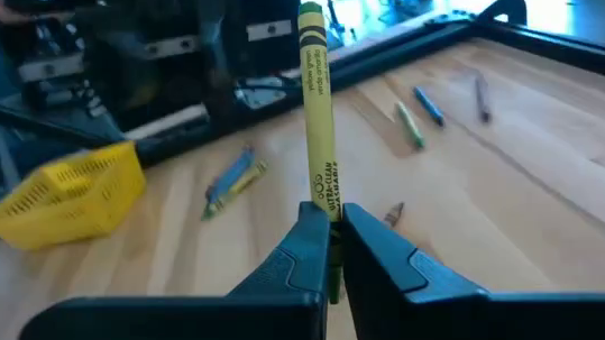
> So how far away from us is the point at [20, 279] in this picture? A rough figure will do. Write numbers in words.
Thirty-eight centimetres
> So how far away from us is the point at [565, 119] in this picture? A rough figure will do. Write numbers in words.
Thirty centimetres
> So how far away from us is the point at [415, 94] in this picture? A rough figure will do. Write numbers in words.
Forty-two centimetres
